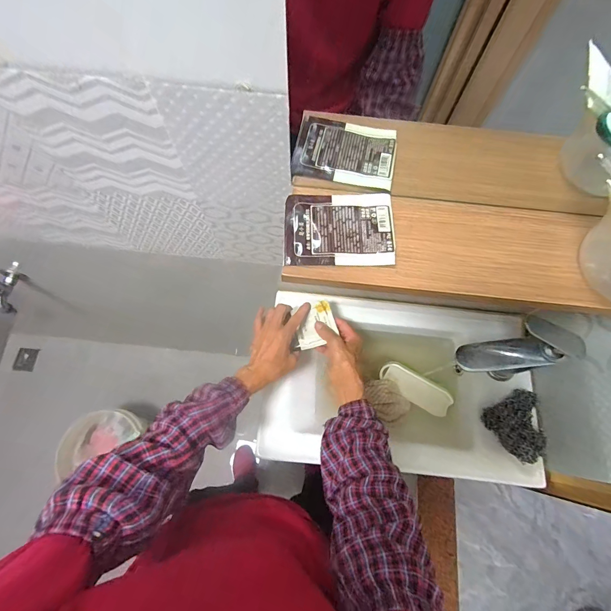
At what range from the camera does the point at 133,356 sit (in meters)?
1.538

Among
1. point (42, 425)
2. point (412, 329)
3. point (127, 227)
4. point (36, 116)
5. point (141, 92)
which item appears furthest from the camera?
point (42, 425)

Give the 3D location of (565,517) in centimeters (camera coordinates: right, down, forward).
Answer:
(90.1, 73.6, 111.8)

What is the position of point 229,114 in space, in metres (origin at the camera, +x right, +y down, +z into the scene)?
(-0.067, -0.168, 0.284)

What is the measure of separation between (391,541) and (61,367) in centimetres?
156.8

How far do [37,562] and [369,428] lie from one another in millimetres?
341

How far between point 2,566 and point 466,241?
1.520 ft

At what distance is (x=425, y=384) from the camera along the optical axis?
2.042 feet

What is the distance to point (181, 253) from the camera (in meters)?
0.531

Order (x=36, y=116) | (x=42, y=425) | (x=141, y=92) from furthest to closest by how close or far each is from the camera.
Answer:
(x=42, y=425) → (x=36, y=116) → (x=141, y=92)

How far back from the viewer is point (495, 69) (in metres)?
1.026

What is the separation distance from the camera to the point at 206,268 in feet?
5.257

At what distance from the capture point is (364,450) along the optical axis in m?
0.405

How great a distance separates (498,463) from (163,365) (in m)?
1.461

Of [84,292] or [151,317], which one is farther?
[151,317]

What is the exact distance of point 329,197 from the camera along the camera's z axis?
0.330 metres

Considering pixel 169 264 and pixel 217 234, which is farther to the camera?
pixel 169 264

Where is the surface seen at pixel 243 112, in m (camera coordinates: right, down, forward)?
(-0.054, -0.168, 0.281)

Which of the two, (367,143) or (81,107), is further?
(367,143)

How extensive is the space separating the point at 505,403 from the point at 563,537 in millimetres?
981

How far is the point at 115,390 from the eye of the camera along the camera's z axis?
4.933 feet

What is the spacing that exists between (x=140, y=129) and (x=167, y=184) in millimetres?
78

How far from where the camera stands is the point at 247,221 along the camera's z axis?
17.27 inches
